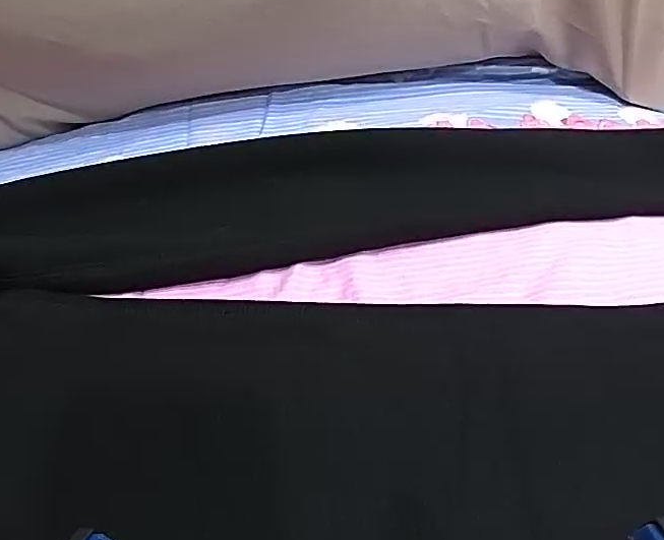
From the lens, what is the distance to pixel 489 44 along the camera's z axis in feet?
1.761

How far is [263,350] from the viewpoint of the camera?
0.280m

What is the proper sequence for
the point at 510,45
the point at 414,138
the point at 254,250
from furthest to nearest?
1. the point at 510,45
2. the point at 414,138
3. the point at 254,250

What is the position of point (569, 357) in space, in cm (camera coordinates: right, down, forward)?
(10.7, 3.8, 26.6)

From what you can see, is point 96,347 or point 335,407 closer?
point 335,407

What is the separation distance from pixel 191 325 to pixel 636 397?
20.7 centimetres

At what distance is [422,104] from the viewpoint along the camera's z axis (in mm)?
545

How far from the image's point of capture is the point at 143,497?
21.6 cm

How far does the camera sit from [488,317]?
0.293m

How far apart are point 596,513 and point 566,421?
1.76 inches

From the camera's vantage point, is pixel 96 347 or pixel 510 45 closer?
pixel 96 347

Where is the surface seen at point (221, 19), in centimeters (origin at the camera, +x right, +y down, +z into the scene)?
(-8.9, -20.0, 46.6)

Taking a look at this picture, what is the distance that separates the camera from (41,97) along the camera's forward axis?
517mm

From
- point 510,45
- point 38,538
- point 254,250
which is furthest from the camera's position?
point 510,45

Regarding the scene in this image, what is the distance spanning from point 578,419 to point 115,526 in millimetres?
187

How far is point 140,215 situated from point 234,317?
10.9 centimetres

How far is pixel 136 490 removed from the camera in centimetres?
21.9

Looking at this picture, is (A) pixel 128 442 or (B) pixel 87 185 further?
(B) pixel 87 185

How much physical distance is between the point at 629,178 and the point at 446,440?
280 mm

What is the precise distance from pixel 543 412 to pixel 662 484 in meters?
0.058

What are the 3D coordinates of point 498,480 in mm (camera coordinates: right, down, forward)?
(61, 77, 216)

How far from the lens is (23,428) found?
0.246 m

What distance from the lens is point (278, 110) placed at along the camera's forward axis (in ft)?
1.797
